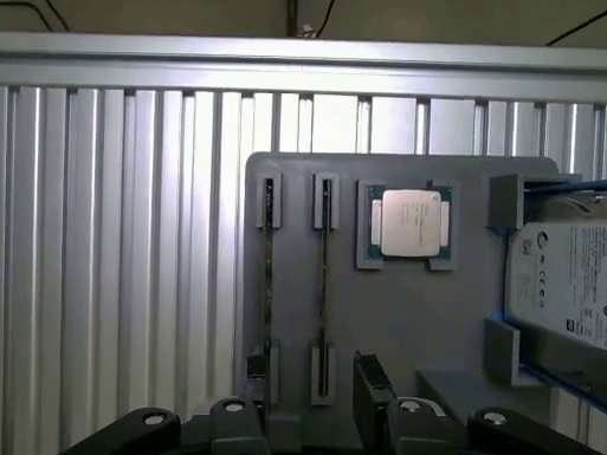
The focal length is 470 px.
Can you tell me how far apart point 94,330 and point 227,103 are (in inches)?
7.14

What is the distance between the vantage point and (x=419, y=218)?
29.9cm

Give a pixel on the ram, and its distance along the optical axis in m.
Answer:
(269,285), 0.304 m

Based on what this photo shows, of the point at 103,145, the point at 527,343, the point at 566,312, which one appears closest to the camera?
the point at 566,312

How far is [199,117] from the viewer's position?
12.38 inches

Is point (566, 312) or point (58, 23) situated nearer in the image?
point (566, 312)

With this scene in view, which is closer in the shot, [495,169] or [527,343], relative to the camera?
[527,343]

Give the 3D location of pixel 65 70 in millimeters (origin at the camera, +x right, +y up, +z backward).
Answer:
(-163, 108, -309)

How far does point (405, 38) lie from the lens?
3.862ft

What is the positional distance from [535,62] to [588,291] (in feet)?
0.56

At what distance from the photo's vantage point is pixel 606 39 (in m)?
1.19

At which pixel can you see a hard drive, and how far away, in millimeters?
(582, 285), 237 millimeters

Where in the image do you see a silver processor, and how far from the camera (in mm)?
(413, 225), 298 mm

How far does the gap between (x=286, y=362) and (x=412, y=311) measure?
0.294ft

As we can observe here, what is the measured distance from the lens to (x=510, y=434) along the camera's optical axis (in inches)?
3.77

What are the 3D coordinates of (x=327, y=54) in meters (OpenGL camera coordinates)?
(0.016, 0.117, -0.316)

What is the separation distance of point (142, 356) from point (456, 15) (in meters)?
1.18

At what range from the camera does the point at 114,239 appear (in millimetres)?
312

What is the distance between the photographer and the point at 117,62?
0.32 metres

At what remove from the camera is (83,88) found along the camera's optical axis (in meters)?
0.31
